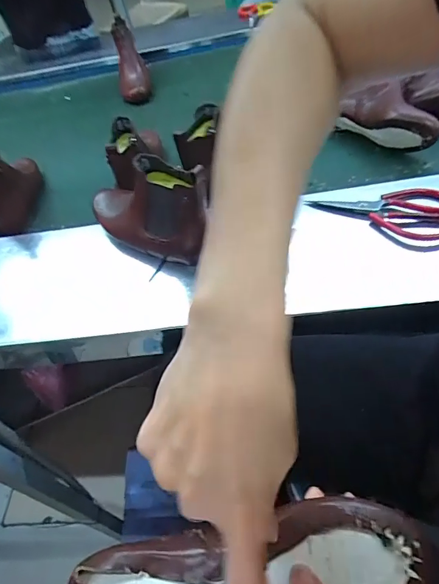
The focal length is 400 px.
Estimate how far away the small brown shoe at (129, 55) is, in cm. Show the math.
Edge pixels: (119, 16), (134, 104)
Actual span across the view ≈ 23.4 cm
Span in the image = √((134 - 119)² + (104 - 16)²) = 89 px
Distance = focal length · actual span / span in the image = 400 · 23.4 / 89 = 105.2 cm
